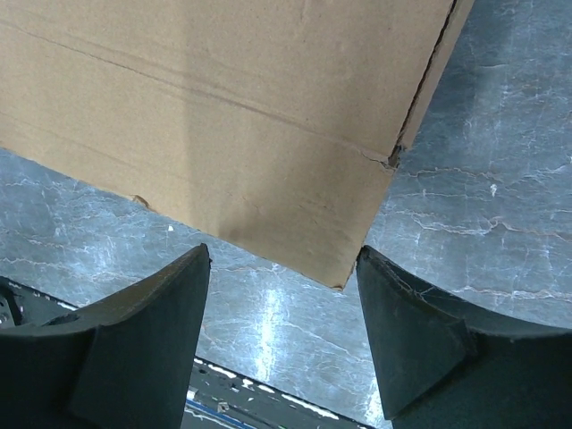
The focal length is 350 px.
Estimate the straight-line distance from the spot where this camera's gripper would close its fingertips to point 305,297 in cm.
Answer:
9.9

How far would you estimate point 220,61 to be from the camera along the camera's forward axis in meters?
0.121

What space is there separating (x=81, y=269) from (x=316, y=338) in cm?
22.2

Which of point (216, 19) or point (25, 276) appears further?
point (25, 276)

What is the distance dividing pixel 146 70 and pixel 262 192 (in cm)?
6.4

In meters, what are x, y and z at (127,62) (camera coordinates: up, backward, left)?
(0.059, -0.133, 0.061)

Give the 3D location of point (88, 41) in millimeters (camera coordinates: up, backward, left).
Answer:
(68, -135, 77)

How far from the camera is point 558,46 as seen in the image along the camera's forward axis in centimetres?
14.2

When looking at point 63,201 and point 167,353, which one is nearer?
point 167,353

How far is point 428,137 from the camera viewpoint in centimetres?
17.3

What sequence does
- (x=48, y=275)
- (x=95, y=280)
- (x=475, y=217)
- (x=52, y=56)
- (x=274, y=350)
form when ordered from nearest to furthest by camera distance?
(x=52, y=56) → (x=475, y=217) → (x=274, y=350) → (x=95, y=280) → (x=48, y=275)

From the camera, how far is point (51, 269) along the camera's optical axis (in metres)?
0.332

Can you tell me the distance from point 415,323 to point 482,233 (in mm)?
123

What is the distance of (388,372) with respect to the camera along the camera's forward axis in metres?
0.106

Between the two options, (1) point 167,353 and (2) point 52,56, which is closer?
(1) point 167,353

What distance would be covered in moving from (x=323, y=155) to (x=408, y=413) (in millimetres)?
80

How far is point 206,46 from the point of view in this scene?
12.0cm

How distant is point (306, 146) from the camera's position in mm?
121

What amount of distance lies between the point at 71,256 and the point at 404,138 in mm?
314

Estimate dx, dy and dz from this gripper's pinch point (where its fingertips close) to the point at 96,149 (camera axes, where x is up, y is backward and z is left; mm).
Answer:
(46, -5, 83)

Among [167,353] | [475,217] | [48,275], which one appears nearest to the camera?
[167,353]

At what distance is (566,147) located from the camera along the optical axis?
0.155m

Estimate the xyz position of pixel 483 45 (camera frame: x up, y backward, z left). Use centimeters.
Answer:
(7.4, -15.0, -8.6)

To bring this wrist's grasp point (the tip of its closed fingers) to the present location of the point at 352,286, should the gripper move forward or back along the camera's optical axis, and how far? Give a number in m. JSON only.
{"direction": "forward", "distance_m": 0.073}

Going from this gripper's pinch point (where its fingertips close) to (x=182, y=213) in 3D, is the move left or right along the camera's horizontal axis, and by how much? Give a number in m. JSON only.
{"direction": "left", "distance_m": 0.043}

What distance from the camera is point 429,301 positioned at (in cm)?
8.7

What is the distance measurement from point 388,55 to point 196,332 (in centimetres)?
11.2
